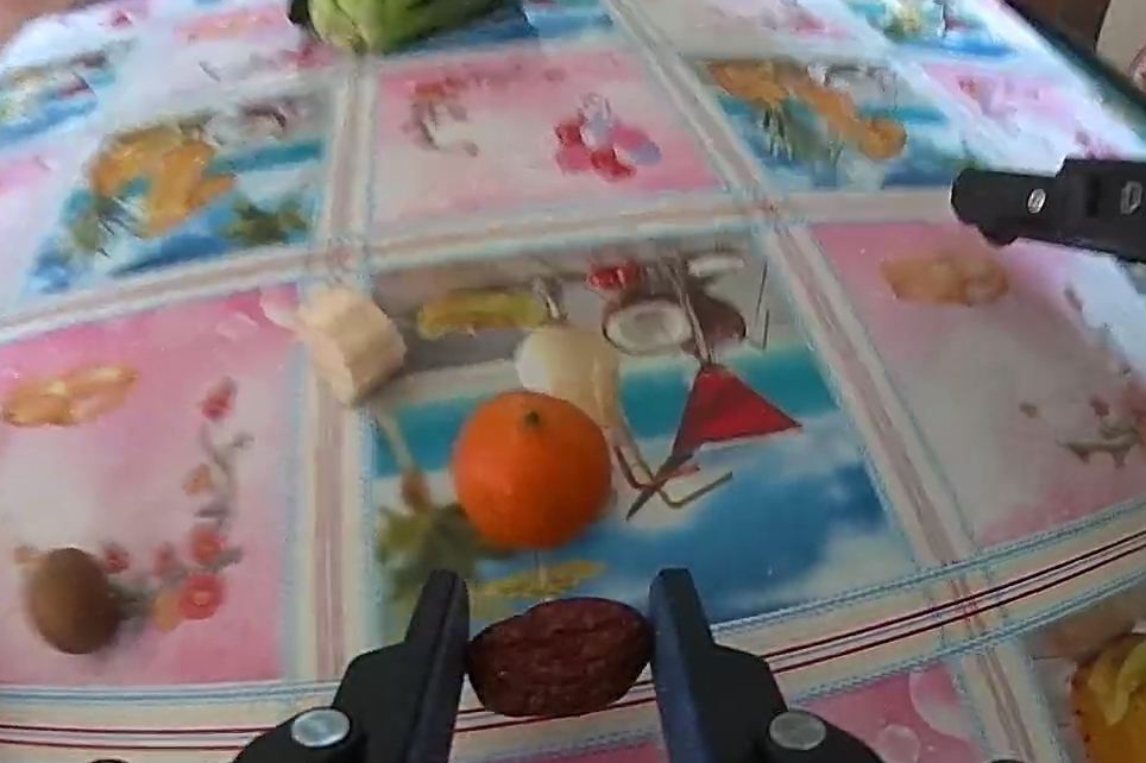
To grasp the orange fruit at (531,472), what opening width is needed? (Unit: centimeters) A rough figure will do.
3 cm or so.
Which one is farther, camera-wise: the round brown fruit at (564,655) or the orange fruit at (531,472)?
The orange fruit, I'd say.
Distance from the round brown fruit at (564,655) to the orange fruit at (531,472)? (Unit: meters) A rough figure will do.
It's about 0.04 m.
